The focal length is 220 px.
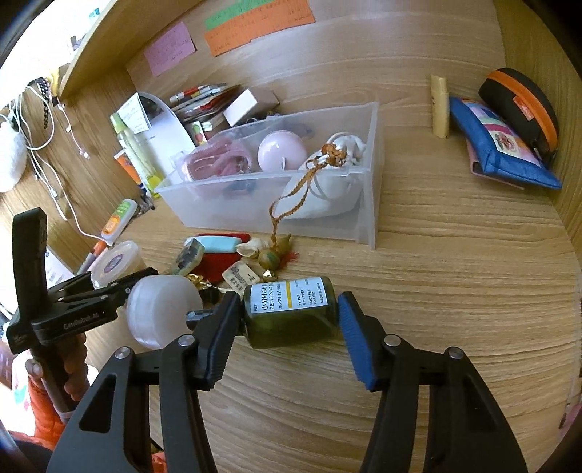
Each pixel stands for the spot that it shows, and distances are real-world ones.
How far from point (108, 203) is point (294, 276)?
481mm

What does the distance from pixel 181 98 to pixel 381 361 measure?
51.4 centimetres

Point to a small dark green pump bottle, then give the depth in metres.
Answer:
(291, 309), 0.106 metres

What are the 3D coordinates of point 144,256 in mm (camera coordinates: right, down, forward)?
(-215, 22, 289)

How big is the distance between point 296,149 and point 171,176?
0.556 ft

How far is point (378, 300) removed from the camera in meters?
0.15

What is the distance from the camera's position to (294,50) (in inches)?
10.78

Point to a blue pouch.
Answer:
[498,145]

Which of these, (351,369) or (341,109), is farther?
(341,109)

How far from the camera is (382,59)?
0.24m

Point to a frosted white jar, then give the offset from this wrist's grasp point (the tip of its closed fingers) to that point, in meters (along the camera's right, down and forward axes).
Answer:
[163, 309], offset (-0.089, 0.011, 0.008)

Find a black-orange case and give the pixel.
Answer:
[524, 105]

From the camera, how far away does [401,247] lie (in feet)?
0.56

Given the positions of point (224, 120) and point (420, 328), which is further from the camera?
point (224, 120)

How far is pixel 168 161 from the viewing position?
1.300 ft

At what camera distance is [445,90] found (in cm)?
20.0

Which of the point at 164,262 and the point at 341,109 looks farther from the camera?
the point at 164,262

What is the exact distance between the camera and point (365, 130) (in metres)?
0.25

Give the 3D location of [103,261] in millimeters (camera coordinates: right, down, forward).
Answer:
(-201, 21, 185)

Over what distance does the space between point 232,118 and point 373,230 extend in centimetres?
31.2

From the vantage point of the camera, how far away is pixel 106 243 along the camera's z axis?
358 millimetres
